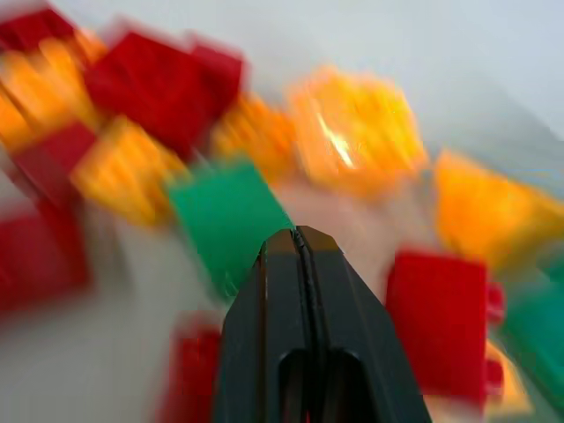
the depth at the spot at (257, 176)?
132 millimeters

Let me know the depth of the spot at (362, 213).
164 millimeters

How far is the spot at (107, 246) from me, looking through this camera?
134 millimeters

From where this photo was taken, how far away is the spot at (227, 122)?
160 millimeters

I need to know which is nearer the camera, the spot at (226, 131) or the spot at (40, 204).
the spot at (40, 204)

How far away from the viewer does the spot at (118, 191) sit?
125 millimeters

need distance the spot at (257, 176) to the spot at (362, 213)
59 millimeters

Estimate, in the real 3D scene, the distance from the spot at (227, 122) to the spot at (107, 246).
74 millimeters

